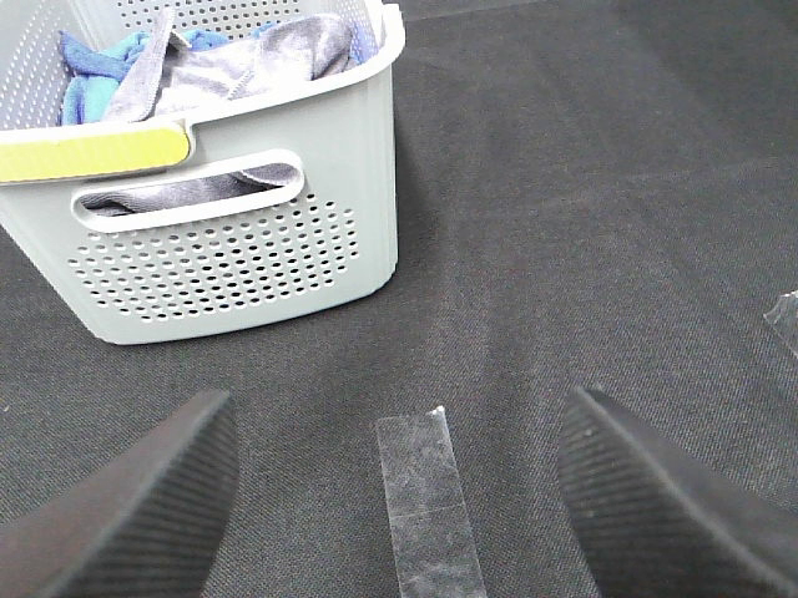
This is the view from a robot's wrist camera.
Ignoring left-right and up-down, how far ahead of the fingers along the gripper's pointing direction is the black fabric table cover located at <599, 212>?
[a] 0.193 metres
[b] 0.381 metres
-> [b]
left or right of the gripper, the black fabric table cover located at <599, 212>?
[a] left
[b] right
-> [b]
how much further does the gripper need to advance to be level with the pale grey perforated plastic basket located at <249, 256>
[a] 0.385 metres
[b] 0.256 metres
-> [b]
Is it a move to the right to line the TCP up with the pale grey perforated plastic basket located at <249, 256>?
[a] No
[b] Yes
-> [a]
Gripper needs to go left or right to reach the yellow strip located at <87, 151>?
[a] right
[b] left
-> [b]
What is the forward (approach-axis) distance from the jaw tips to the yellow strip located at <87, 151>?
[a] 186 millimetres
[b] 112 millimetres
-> [a]
